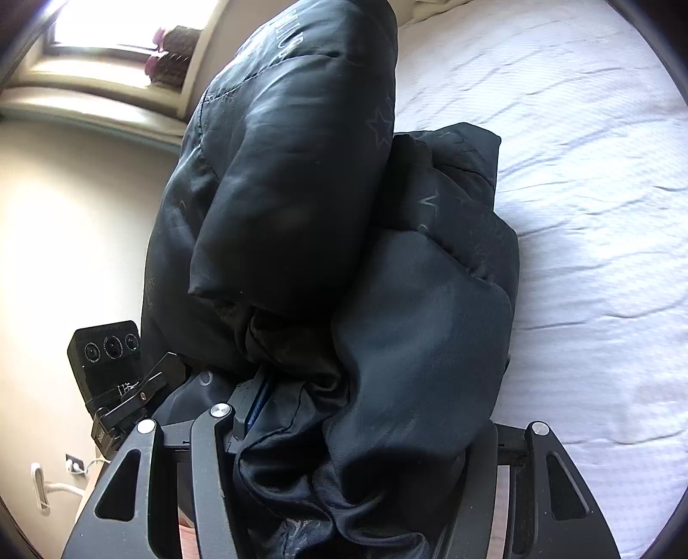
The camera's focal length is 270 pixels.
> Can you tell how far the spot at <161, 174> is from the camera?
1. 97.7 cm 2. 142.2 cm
1.
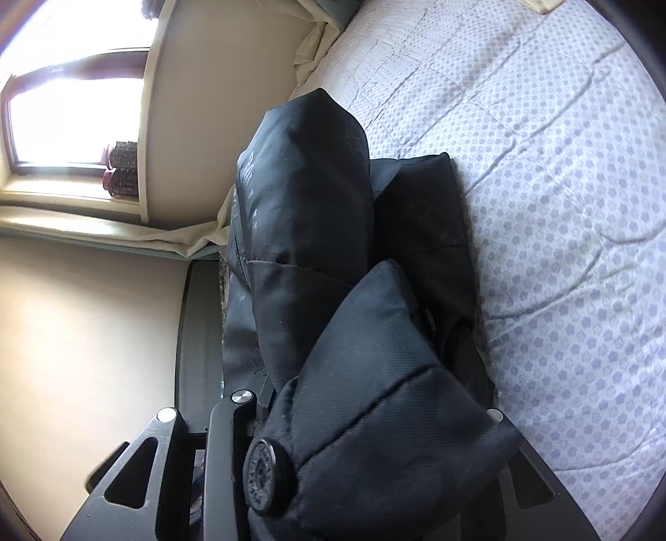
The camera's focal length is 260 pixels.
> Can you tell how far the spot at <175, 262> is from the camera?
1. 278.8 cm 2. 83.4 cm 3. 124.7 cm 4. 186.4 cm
3.
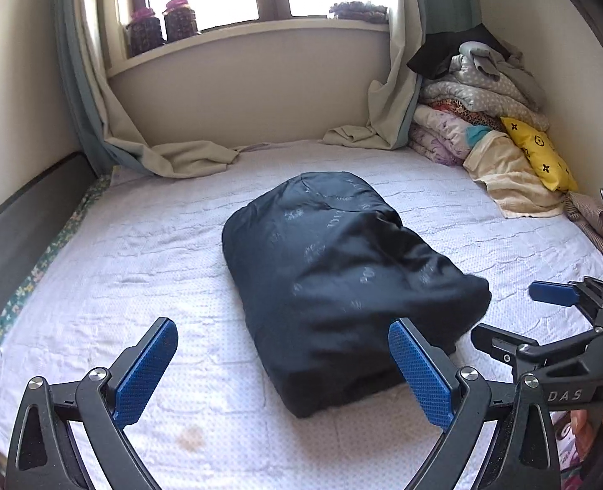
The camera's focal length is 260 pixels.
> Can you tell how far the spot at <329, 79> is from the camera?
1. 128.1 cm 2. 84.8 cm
2.
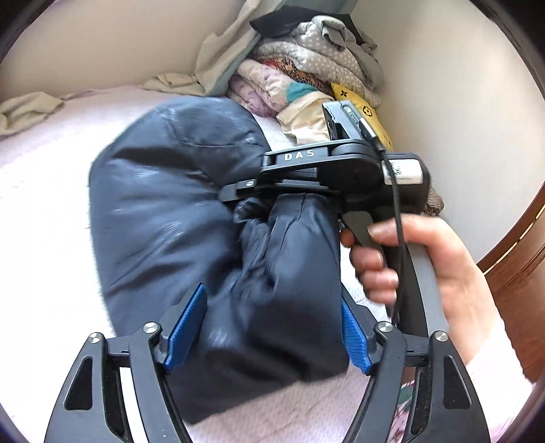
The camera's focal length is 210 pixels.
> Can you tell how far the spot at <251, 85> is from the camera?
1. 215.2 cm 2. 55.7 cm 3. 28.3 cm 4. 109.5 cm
2.
